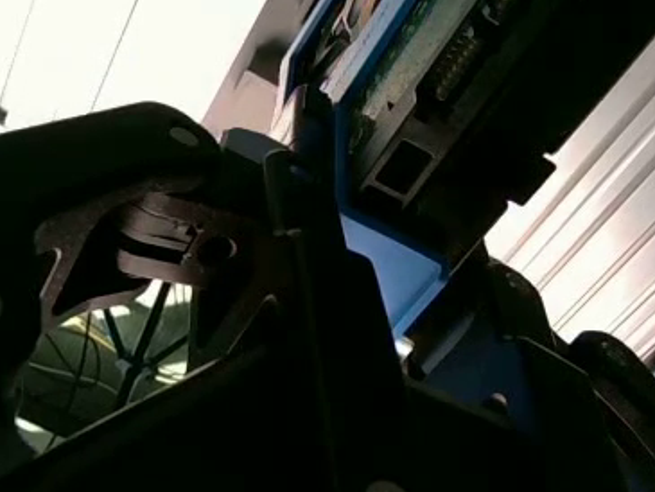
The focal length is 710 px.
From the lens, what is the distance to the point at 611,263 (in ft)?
1.89

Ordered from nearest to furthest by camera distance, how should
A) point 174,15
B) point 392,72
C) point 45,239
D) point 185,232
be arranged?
point 45,239 → point 185,232 → point 392,72 → point 174,15

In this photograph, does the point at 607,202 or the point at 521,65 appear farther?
the point at 607,202

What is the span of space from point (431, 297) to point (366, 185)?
23mm

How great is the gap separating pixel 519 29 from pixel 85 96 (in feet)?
1.52

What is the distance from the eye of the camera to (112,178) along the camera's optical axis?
0.308 feet

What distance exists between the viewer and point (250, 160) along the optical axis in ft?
0.40

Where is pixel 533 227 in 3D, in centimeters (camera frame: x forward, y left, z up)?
(56.0, -16.2, 1.5)

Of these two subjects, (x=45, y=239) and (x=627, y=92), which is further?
(x=627, y=92)

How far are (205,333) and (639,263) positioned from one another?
21.15 inches

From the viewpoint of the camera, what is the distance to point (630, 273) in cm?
58.0

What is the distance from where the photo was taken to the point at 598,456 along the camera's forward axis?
0.09m

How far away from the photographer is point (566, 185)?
21.19 inches

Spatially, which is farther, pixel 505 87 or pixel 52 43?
pixel 52 43

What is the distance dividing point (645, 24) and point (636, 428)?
2.51 inches

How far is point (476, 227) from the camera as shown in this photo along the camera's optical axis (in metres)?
0.13

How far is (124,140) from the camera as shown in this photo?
0.10 m

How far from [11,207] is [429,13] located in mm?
88

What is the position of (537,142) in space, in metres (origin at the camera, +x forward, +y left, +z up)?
(0.121, -0.036, 0.018)

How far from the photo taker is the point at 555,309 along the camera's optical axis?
60.5cm

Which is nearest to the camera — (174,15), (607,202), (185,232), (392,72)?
(185,232)

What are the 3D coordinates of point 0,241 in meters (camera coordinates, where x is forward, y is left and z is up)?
(0.077, 0.036, 0.001)

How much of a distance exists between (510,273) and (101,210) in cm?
7.7
